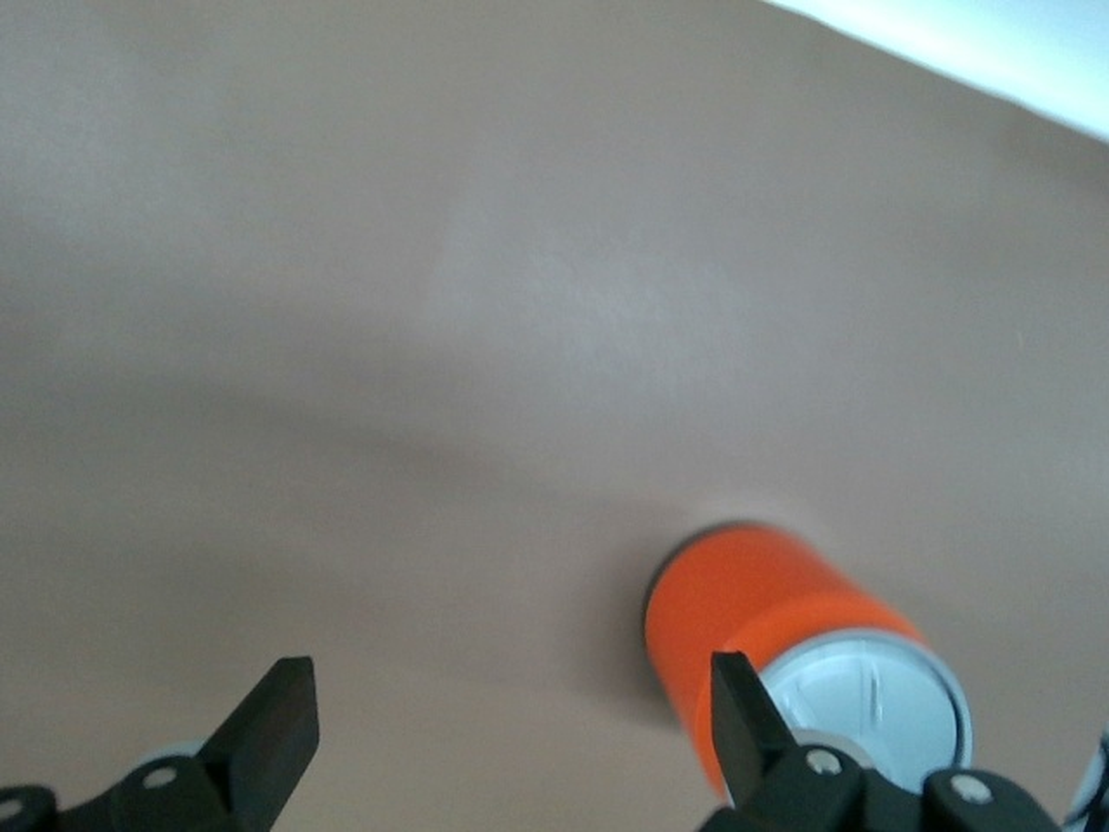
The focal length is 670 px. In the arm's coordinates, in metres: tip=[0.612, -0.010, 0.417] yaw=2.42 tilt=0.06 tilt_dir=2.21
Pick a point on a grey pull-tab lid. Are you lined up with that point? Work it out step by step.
Grey pull-tab lid: at (872, 689)
Where the gripper would land: (515, 425)
Error right in the picture ≈ 0.223 m
Error up in the picture ≈ -0.144 m
Picture right, in the arm's axes = (cos(yaw), sin(yaw)) = (cos(2.42), sin(2.42)) = (-0.751, 0.661)
Picture up, in the arm's axes = (-sin(yaw), cos(yaw)) = (-0.661, -0.751)
Move = error right × picture right + error up × picture up = 0.223 × (-0.751, 0.661) + (-0.144) × (-0.661, -0.751) = (-0.072, 0.256) m
Target = tip + move = (0.612, -0.010) + (-0.072, 0.256) = (0.540, 0.246) m
Length of the move = √((-0.072)² + 0.256²) = 0.266 m
Lined up (within 0.02 m)? 0.266 ≥ 0.02, so no
